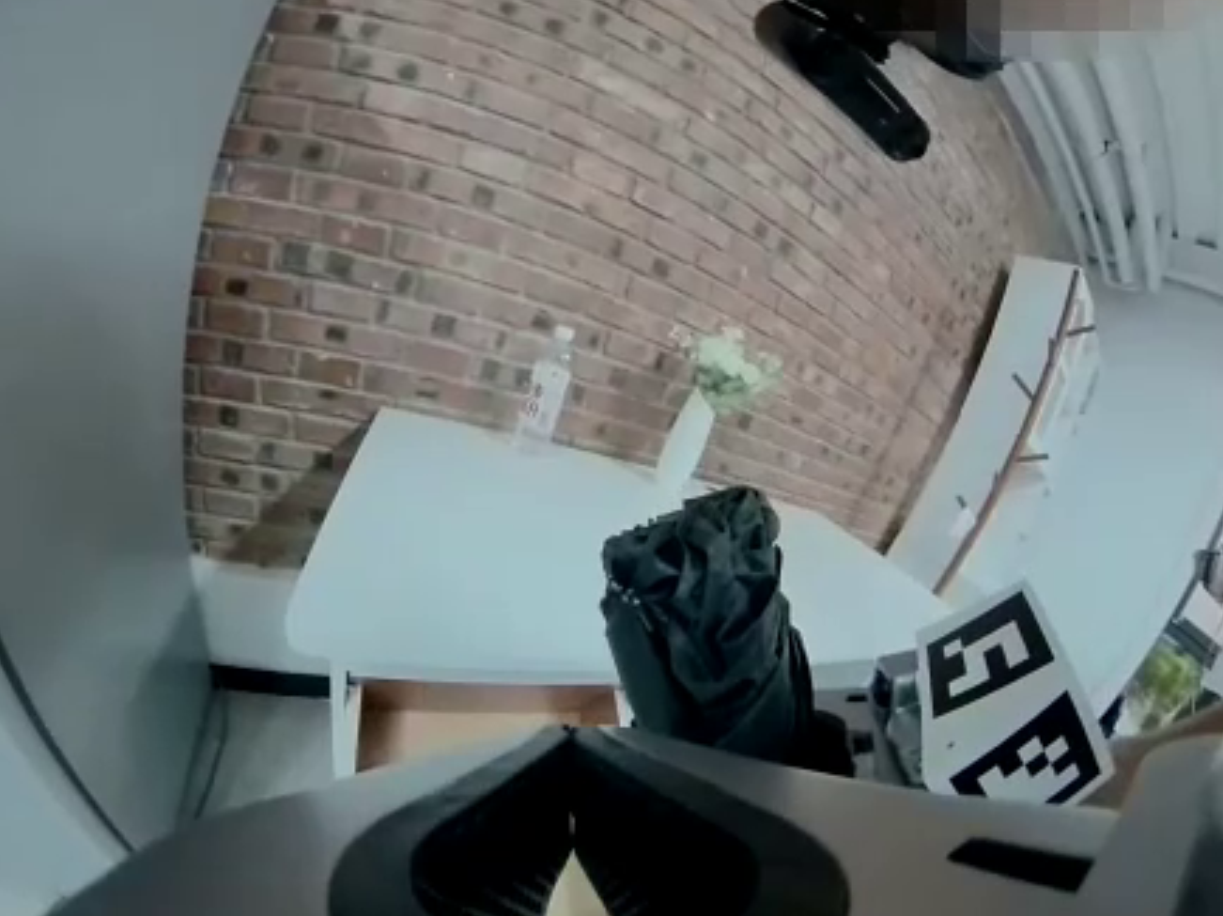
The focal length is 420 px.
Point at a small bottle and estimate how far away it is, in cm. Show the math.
Pixel: (542, 407)
Opposite edges: (529, 445), (565, 329)
Size in the image = √((565 − 529)² + (445 − 329)²) = 121 px
Real size ≈ 20.3 cm
Distance from the camera = focal length × real size / size in the image = 420 × 20.3 / 121 = 70.5 cm
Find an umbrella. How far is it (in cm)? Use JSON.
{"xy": [711, 660], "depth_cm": 15.1}
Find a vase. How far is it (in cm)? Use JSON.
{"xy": [686, 441], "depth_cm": 78.8}
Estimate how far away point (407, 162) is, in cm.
54.9
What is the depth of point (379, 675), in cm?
34.4
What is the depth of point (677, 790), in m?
0.068
